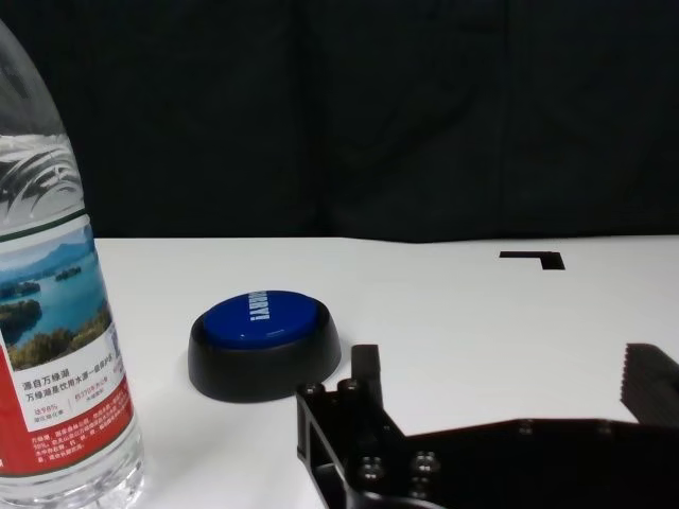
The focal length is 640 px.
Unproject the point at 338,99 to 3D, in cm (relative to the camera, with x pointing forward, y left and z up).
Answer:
(55.0, 0.9, 14.0)

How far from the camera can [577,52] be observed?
48.2 centimetres

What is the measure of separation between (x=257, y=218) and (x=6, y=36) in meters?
0.407

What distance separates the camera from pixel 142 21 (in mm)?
541

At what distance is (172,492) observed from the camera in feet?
0.897

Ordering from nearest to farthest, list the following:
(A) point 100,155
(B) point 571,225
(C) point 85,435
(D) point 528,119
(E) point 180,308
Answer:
(C) point 85,435 < (E) point 180,308 < (D) point 528,119 < (B) point 571,225 < (A) point 100,155

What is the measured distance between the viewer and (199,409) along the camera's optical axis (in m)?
0.333

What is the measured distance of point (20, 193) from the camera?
0.206 metres

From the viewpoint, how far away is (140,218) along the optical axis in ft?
2.077

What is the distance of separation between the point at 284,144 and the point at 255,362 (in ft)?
0.995

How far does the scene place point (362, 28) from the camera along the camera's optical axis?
51.6 cm

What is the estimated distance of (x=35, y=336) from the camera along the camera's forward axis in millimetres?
220

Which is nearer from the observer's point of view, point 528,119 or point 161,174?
point 528,119

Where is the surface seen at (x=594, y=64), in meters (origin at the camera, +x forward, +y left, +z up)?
(0.482, -0.183, 0.148)

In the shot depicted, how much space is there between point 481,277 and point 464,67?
0.166 metres

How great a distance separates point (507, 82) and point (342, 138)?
0.147 m

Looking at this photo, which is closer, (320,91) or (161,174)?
(320,91)

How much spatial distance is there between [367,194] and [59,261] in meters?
0.378

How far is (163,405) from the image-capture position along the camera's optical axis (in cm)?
34.1

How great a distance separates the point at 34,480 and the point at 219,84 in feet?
1.320

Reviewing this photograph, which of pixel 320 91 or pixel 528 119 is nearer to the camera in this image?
pixel 528 119

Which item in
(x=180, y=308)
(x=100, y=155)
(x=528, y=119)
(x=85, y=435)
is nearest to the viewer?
(x=85, y=435)

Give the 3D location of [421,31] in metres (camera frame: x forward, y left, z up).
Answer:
(0.504, -0.057, 0.181)
